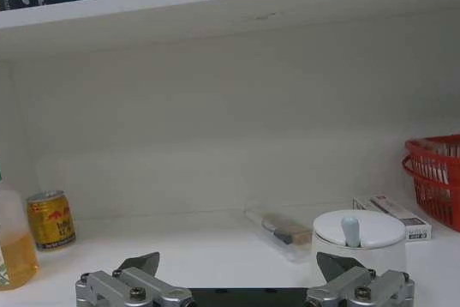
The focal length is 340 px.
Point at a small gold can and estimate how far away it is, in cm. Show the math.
Pixel: (51, 219)
Edge pixels: (42, 192), (58, 247)
Span in pixels = √((58 - 42)² + (247 - 192)²) = 57 px
Actual span ≈ 9.8 cm
Depth = focal length × actual span / span in pixels = 340 × 9.8 / 57 = 58.5 cm
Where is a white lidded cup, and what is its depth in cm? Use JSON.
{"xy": [357, 239], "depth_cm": 28.4}
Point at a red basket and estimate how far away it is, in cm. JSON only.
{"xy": [453, 181], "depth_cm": 46.8}
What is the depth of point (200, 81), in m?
0.613
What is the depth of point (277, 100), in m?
0.611
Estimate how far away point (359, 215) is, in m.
0.346
